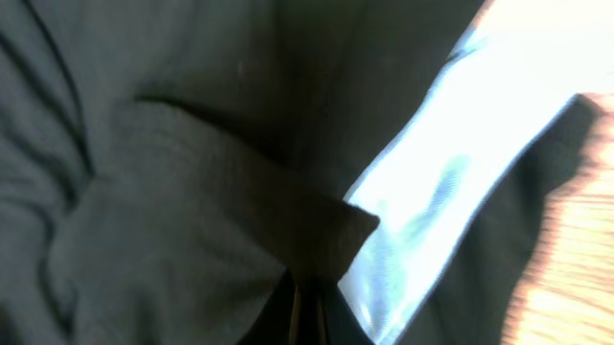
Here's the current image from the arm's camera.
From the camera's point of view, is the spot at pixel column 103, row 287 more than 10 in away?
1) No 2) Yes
1)
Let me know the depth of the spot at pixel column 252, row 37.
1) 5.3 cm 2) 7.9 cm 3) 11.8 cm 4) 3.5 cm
3)
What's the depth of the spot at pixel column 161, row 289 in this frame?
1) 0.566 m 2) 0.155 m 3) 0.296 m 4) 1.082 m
2)
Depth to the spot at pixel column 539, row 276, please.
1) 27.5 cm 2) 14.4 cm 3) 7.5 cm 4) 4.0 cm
2)
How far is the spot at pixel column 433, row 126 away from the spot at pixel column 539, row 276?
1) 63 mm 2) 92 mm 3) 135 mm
2)
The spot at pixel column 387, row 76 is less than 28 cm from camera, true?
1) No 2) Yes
2)
